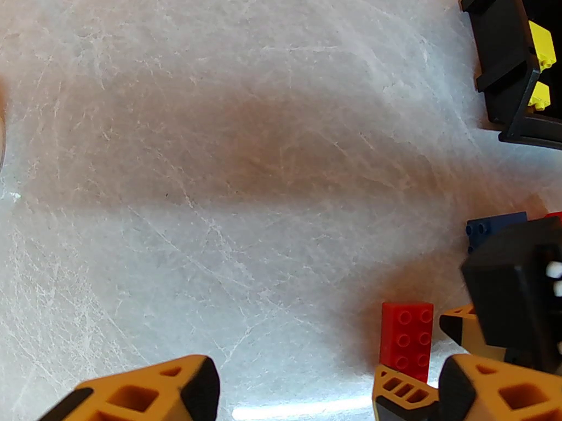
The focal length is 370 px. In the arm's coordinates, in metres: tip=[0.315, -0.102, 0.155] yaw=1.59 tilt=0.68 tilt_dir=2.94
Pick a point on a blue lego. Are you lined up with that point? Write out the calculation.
Blue lego: pixel (478, 229)
Spot straight below the gripper: (262, 297)
Offset right in the picture ≈ 0.154 m
Offset up in the picture ≈ 0.043 m
Picture right, in the arm's axes = (cos(yaw), sin(yaw)) = (cos(1.59), sin(1.59)) = (-0.019, 1.000)
Picture up, in the arm's axes = (-sin(yaw), cos(yaw)) = (-1.000, -0.019)
Move = offset right × picture right + offset up × picture up = 0.154 × (-0.019, 1.000) + 0.043 × (-1.000, -0.019) = (-0.046, 0.153) m
Goal = tip + move = (0.315, -0.102) + (-0.046, 0.153) = (0.269, 0.051) m
Distance to move = √((-0.046)² + 0.153²) = 0.160 m
Lined up (within 0.02 m)? 0.160 ≥ 0.02, so no
